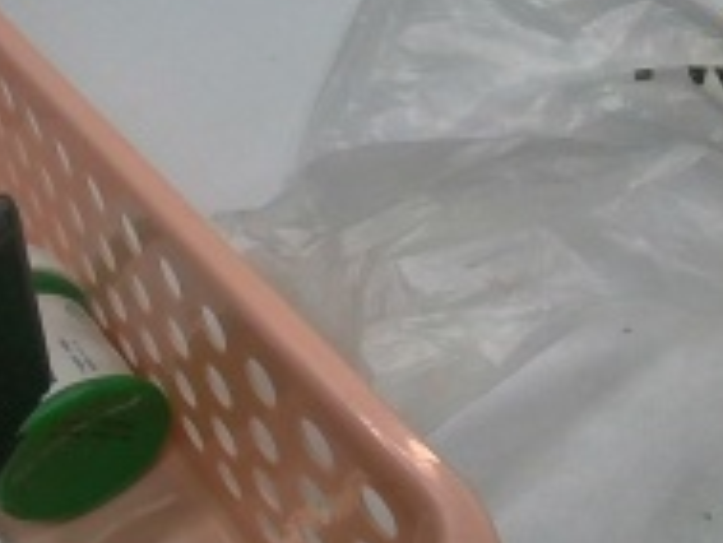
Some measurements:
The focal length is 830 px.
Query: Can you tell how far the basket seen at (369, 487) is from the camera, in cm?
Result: Approx. 12.0 centimeters.
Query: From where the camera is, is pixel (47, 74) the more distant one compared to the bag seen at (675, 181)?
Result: Nope.
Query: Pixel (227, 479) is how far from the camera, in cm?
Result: Approx. 17.8 centimeters.
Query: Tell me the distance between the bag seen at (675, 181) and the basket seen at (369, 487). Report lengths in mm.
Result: Approx. 202 millimeters.
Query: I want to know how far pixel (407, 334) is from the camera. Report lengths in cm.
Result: Approx. 23.3 centimeters.
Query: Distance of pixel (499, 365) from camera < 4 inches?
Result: Nope.
